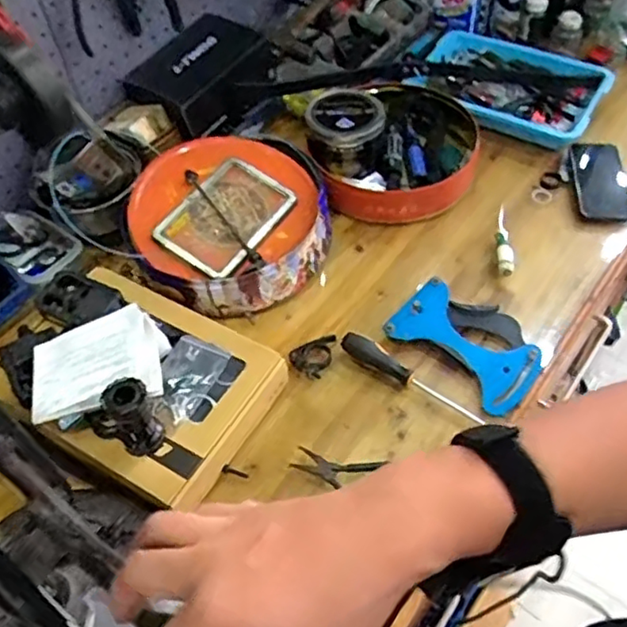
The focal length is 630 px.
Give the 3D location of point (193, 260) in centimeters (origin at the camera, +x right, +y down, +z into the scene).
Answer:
(-16.3, -7.2, 87.0)

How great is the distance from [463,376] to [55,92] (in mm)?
619

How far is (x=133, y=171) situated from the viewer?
38.63 inches

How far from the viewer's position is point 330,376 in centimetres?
83.0

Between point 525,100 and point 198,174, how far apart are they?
0.613m

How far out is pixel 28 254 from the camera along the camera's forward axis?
982 mm

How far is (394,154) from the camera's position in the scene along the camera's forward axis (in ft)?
3.376

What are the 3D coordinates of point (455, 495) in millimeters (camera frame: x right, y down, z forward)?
(63, 80, 278)

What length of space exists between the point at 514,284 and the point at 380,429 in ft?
1.007

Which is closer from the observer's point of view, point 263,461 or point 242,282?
point 263,461

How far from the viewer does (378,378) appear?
822mm

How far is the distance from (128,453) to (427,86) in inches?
32.10

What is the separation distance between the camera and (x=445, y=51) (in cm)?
120.5

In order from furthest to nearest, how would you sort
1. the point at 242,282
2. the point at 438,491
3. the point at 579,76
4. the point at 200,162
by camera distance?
1. the point at 579,76
2. the point at 200,162
3. the point at 242,282
4. the point at 438,491

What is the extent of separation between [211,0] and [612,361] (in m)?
1.406

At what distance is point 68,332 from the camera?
2.575ft

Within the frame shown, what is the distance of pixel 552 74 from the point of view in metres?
1.175

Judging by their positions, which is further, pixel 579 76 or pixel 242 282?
pixel 579 76

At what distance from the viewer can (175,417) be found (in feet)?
2.424

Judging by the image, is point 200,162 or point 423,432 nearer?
point 423,432

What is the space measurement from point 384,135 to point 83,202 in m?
0.482

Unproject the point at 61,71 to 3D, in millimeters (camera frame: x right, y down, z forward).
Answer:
(-372, -357, 947)

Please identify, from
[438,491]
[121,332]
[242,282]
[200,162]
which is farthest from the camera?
[200,162]
